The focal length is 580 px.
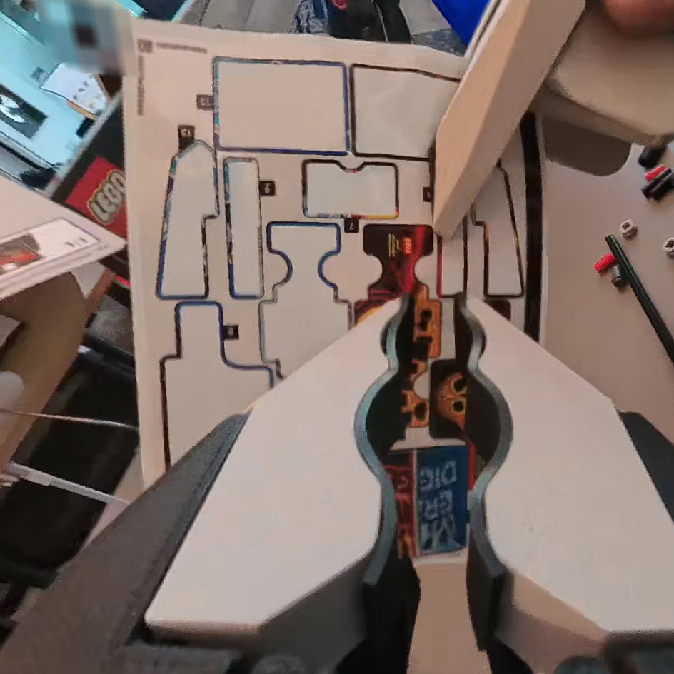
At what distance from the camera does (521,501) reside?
0.074 meters

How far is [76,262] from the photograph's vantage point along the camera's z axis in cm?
26.1

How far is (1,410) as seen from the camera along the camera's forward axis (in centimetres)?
26.2

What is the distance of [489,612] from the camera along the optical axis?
6.9 centimetres

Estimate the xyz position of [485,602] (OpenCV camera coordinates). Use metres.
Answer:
(0.020, 0.035, 0.071)

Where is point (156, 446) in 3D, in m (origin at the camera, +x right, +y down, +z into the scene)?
(-0.040, 0.026, 0.142)

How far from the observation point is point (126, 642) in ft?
0.216

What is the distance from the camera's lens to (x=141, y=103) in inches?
5.78

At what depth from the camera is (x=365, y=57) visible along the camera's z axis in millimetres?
151

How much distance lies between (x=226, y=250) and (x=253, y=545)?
8.7 cm

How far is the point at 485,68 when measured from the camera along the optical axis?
137 millimetres

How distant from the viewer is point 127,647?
0.065 metres

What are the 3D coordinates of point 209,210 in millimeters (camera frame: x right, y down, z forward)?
(-28, -30, 147)
